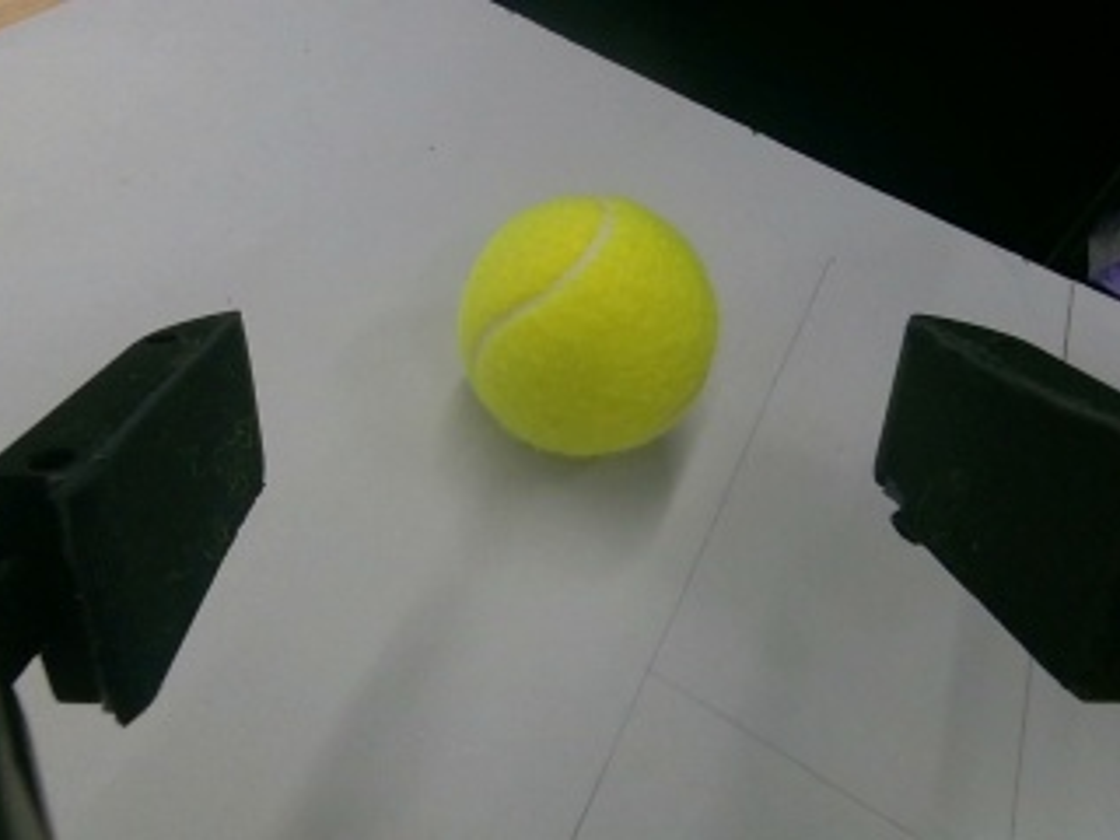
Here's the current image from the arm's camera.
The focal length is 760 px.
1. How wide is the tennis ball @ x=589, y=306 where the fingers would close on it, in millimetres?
62 mm
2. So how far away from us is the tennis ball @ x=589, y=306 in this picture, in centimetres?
16.8 cm
